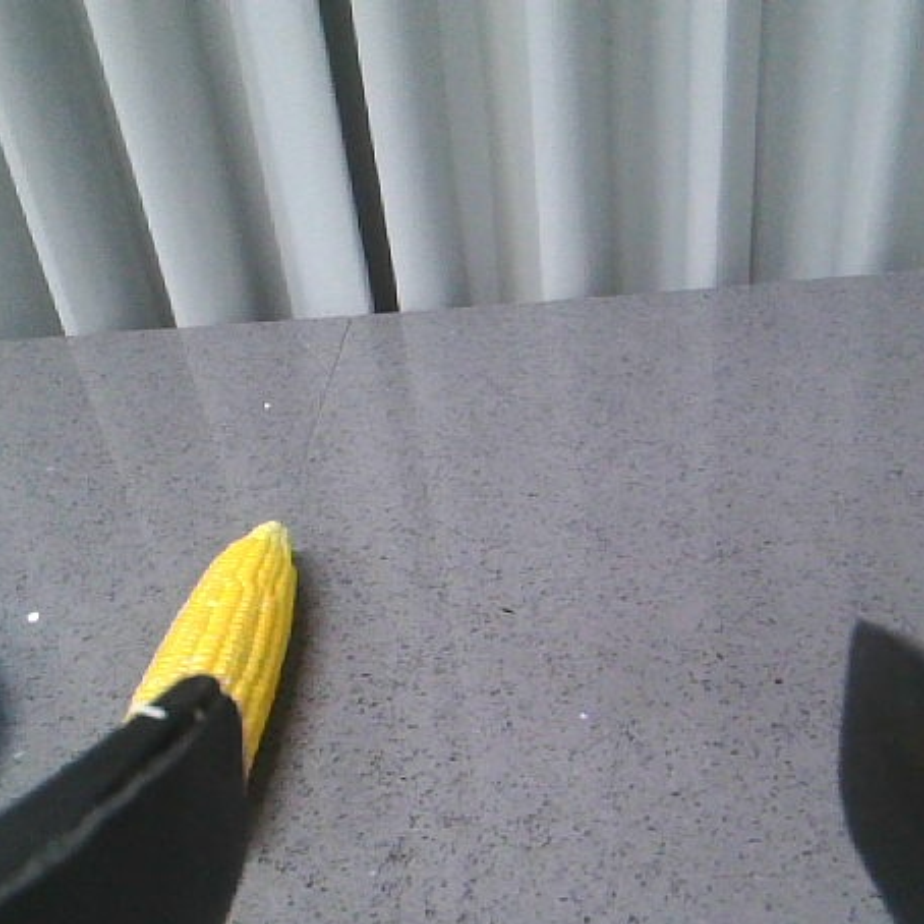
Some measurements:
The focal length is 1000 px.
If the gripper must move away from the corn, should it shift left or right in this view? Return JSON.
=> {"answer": "right"}
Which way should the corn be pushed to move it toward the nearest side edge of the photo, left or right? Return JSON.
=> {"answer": "left"}
